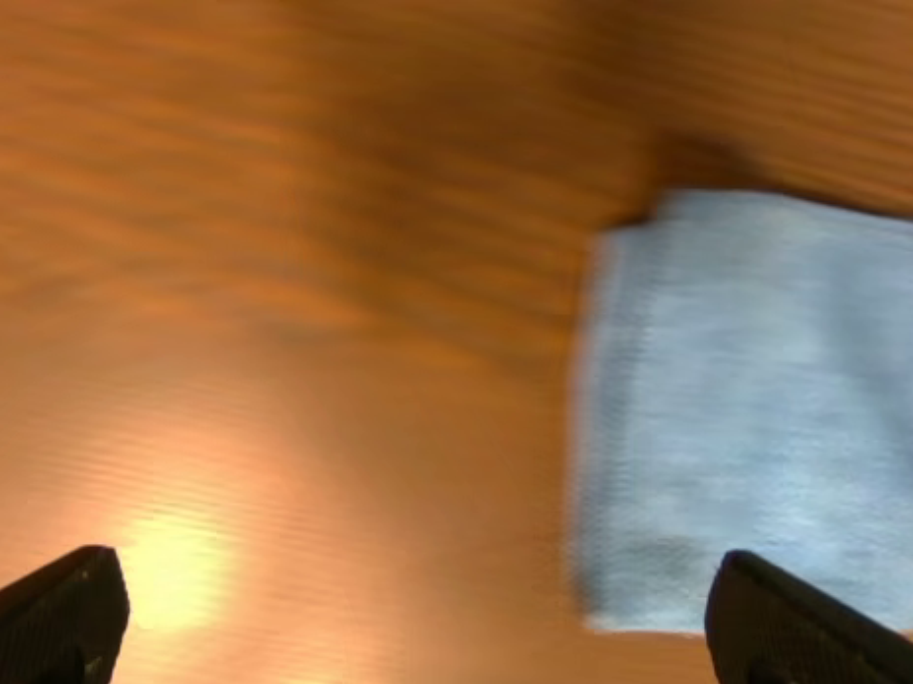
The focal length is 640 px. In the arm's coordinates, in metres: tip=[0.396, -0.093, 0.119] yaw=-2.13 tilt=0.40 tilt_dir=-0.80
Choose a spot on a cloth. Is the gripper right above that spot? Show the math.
Cloth: at (805, 382)
Going straight down, the gripper lands at: (371, 424)
Offset right in the image ≈ 0.159 m
Offset up in the image ≈ 0.016 m
Image right, in the arm's axes = (cos(yaw), sin(yaw)) = (cos(-2.13), sin(-2.13)) = (-0.531, -0.848)
Image up, in the arm's axes = (-sin(yaw), cos(yaw)) = (0.848, -0.531)
Move = offset right · image right + offset up · image up = 0.159 · (-0.531, -0.848) + 0.016 · (0.848, -0.531) = (-0.071, -0.143) m
Target = tip + move = (0.396, -0.093) + (-0.071, -0.143) = (0.325, -0.236) m
Length of the move = √((-0.071)² + (-0.143)²) = 0.160 m
Lined up (within 0.02 m)? 0.160 ≥ 0.02, so no
